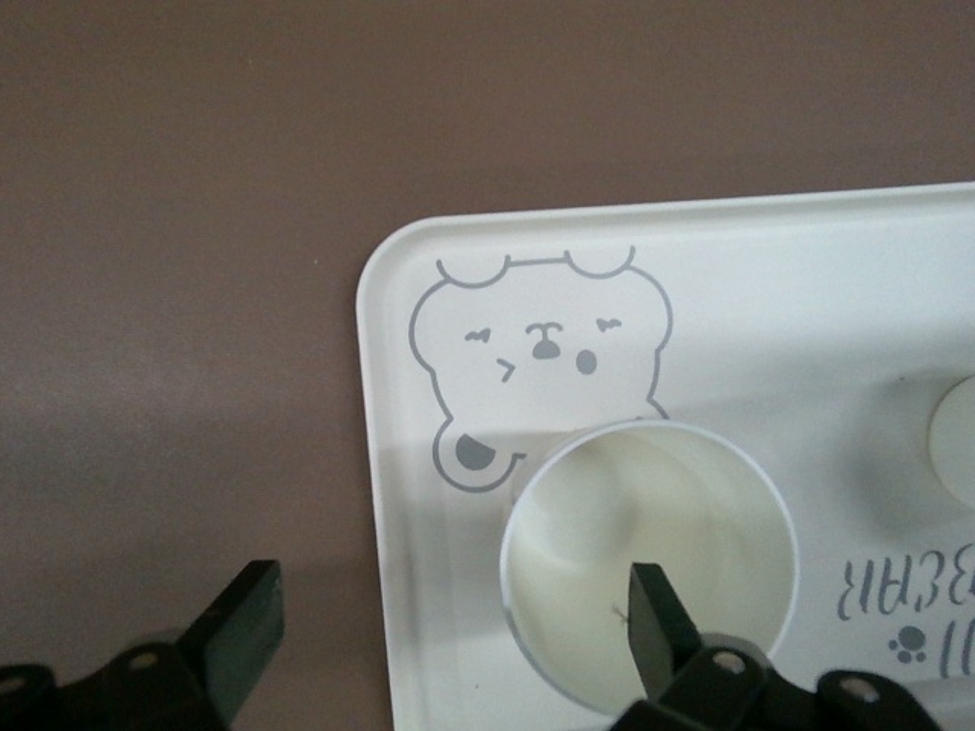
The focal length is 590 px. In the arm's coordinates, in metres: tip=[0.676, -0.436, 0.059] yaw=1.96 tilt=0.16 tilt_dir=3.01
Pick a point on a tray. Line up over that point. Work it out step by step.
Tray: pixel (797, 326)
Where the gripper would land: (452, 543)
Gap right in the image ≈ 0.141 m
Gap up in the image ≈ 0.083 m
Image right, in the arm's axes = (cos(yaw), sin(yaw)) = (cos(1.96), sin(1.96)) = (-0.379, 0.925)
Image up, in the arm's axes = (-sin(yaw), cos(yaw)) = (-0.925, -0.379)
Move = gap right * image right + gap up * image up = 0.141 * (-0.379, 0.925) + 0.083 * (-0.925, -0.379) = (-0.130, 0.099) m
Goal = tip + move = (0.676, -0.436) + (-0.130, 0.099) = (0.546, -0.337) m
Length of the move = sqrt((-0.130)^2 + 0.099^2) = 0.163 m
Already lined up (within 0.02 m)? 0.163 >= 0.02, so no
